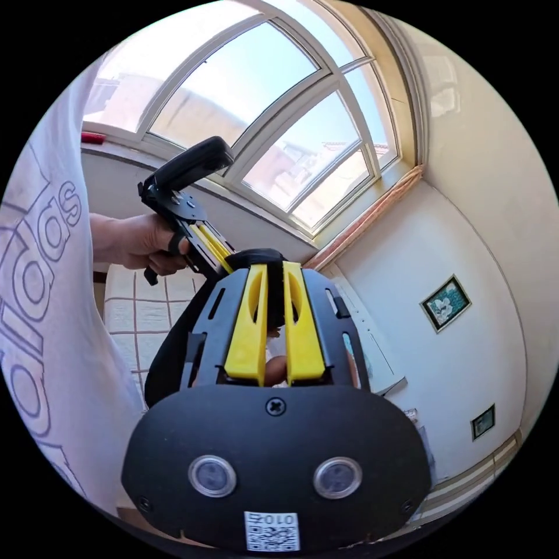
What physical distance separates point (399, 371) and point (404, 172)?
10.443ft

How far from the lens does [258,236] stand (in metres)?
1.723

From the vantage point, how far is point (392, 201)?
79.24 inches

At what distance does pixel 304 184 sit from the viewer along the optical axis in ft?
5.838

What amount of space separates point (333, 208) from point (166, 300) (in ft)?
8.599

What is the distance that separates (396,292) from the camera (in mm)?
2195

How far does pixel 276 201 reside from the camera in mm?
1816

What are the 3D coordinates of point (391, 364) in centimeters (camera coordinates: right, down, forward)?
(171.5, 123.3, 201.9)

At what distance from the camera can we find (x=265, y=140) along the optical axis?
3.572 ft

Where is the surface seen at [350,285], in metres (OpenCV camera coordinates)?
(1.205, 0.016, 2.652)

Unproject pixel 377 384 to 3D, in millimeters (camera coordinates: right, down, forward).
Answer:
(1514, 1557, 2021)

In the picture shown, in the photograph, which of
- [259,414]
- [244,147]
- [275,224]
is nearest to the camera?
[259,414]

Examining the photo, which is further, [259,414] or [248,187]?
[248,187]

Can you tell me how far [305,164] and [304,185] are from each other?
287 mm

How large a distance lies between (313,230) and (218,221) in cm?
174.5

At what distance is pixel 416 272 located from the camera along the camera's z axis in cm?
201.7

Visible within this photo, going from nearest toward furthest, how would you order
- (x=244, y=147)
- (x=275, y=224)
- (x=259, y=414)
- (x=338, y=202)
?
(x=259, y=414) < (x=244, y=147) < (x=275, y=224) < (x=338, y=202)

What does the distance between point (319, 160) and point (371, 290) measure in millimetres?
2068

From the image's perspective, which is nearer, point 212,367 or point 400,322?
point 212,367

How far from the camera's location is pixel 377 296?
93.54 inches

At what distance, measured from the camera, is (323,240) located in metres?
2.621

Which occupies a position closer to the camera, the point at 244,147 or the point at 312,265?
the point at 244,147

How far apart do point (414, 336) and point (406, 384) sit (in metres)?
0.788
